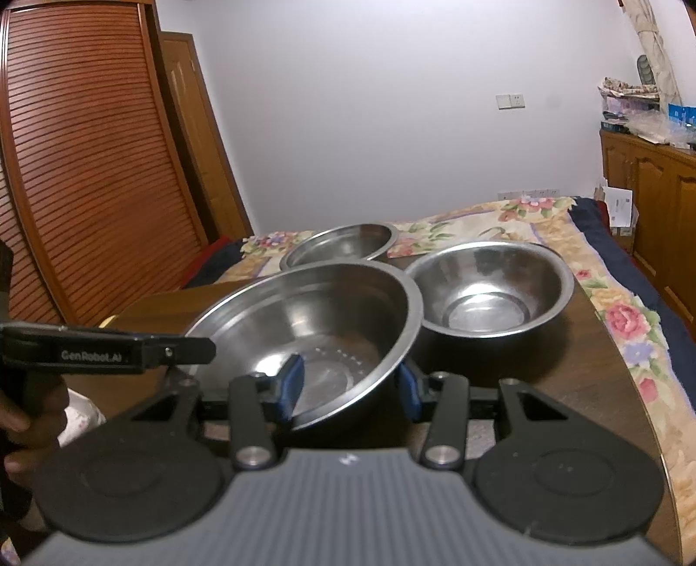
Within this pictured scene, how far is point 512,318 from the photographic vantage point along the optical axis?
22.8 centimetres

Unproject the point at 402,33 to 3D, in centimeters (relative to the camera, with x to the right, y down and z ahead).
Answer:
(31.0, -149.2, 146.8)

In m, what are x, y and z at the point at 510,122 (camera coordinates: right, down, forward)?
(0.963, -0.969, 1.576)

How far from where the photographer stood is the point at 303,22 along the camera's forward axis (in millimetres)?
1546

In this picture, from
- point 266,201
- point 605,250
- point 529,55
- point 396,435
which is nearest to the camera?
point 396,435

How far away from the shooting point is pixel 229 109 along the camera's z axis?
1993mm

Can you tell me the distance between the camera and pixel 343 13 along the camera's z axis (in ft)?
4.814

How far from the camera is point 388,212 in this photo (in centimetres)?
210.3

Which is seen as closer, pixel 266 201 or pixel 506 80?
pixel 506 80

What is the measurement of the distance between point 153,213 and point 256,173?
1.296m

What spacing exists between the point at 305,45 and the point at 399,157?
0.979m

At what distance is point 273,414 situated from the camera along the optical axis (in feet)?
0.295

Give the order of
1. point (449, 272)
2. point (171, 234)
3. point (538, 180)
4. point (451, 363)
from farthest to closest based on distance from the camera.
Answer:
point (538, 180)
point (171, 234)
point (449, 272)
point (451, 363)

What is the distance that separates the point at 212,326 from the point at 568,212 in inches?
46.33

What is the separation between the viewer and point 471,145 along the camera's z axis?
68.03 inches

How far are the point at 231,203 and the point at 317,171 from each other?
693mm

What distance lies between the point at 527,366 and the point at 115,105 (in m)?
1.365

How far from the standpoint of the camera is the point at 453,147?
1769mm

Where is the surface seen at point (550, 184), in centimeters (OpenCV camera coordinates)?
(127.0, -63.4, 167.9)

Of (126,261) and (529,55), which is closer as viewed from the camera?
(126,261)

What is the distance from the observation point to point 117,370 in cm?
13.4

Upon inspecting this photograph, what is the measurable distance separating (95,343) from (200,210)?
1.308 meters

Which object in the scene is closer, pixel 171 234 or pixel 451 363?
pixel 451 363
